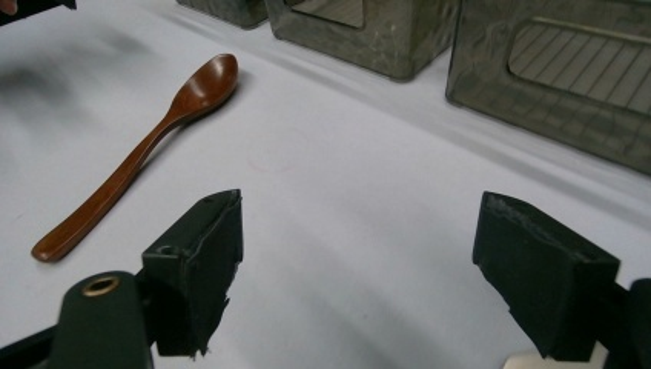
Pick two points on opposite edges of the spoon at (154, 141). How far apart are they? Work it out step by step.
Actual size ≈ 17.6 cm
Opposite edges: (38, 259), (235, 61)
Size in pixels = sqrt((235 - 38)^2 + (259 - 61)^2) = 279 px
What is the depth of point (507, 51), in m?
0.171
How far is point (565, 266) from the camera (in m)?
0.064
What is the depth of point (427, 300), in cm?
13.9
